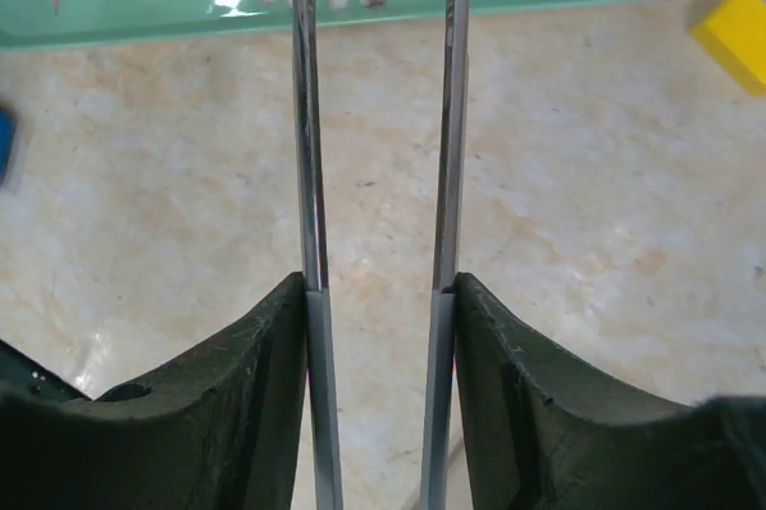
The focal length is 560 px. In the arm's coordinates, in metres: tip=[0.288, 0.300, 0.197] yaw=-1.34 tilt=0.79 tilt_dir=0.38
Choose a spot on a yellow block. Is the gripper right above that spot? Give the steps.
Yellow block: pixel (743, 32)
Spot straight below the gripper: (435, 215)
Offset right in the image ≈ 0.150 m
Offset up in the image ≈ 0.094 m
Image right, in the arm's axes = (cos(yaw), sin(yaw)) = (cos(-1.34), sin(-1.34)) = (0.229, -0.973)
Image up, in the arm's axes = (-sin(yaw), cos(yaw)) = (0.973, 0.229)
Move = offset right * image right + offset up * image up = 0.150 * (0.229, -0.973) + 0.094 * (0.973, 0.229) = (0.126, -0.124) m
Target = tip + move = (0.288, 0.300) + (0.126, -0.124) = (0.414, 0.176) m
Length of the move = sqrt(0.126^2 + (-0.124)^2) = 0.177 m
Lined up (within 0.02 m)? 0.177 >= 0.02, so no
